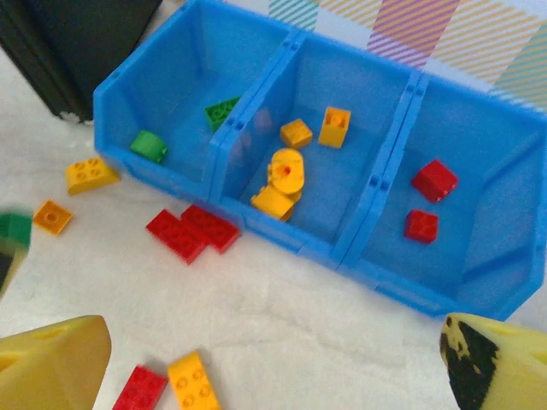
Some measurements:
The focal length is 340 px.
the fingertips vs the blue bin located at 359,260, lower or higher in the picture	lower
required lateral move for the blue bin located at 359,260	right
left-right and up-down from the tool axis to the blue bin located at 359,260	right 0.086 metres, down 0.122 metres
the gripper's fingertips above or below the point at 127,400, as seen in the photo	above
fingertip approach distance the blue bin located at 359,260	0.205 metres
